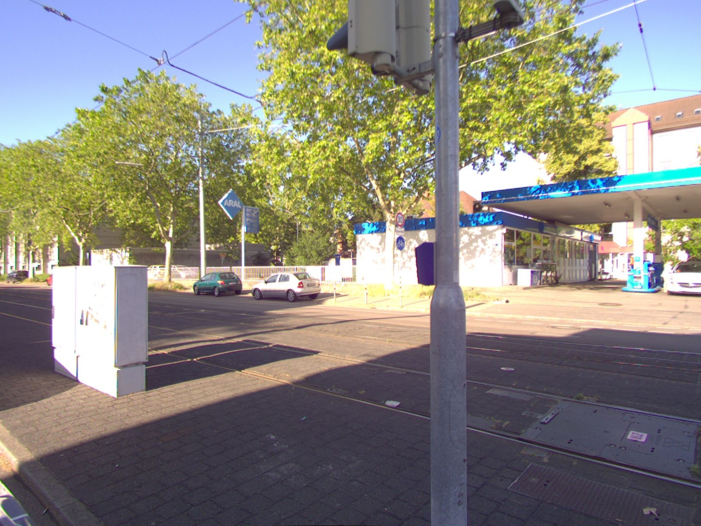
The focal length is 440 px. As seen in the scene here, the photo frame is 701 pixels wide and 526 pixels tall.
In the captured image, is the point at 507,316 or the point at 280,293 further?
the point at 280,293

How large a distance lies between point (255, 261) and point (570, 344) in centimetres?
4907

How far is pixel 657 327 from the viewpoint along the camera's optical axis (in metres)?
11.3

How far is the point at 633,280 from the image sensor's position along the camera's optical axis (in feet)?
142

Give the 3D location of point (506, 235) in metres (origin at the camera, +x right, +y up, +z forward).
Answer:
(8.18, 1.39, 23.43)

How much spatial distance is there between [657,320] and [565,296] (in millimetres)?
6051

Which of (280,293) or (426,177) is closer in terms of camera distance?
(280,293)

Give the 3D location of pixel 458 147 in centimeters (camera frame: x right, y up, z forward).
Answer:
(47, 48, 191)

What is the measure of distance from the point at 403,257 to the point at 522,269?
669 cm

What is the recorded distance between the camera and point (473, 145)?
6.44 ft

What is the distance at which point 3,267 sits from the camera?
251 feet

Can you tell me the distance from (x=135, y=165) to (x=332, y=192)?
1521 centimetres

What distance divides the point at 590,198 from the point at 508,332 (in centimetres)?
1590

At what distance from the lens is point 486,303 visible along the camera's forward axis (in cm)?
1777

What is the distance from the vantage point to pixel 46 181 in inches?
1496

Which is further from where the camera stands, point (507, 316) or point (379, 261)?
point (379, 261)

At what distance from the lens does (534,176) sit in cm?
6213

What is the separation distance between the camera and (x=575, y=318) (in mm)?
13719

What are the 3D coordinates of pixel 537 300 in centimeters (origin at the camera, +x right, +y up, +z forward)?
(766, -149, 1832)

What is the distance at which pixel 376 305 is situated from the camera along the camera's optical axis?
60.9 feet

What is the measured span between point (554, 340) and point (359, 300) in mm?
12723

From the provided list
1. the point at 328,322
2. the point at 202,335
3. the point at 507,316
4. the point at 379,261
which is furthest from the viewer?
the point at 379,261

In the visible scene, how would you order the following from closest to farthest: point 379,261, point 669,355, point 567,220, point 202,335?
point 669,355 < point 202,335 < point 379,261 < point 567,220
